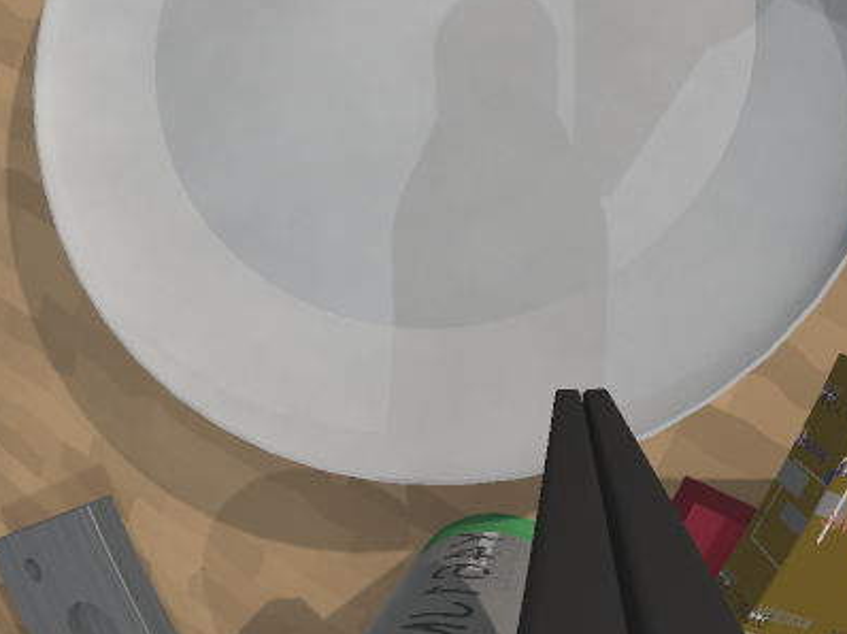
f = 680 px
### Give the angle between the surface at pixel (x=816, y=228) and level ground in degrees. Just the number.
33

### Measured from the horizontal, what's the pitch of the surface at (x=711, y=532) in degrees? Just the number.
0

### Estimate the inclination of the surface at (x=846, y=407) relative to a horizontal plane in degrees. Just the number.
72

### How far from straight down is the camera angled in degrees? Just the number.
16

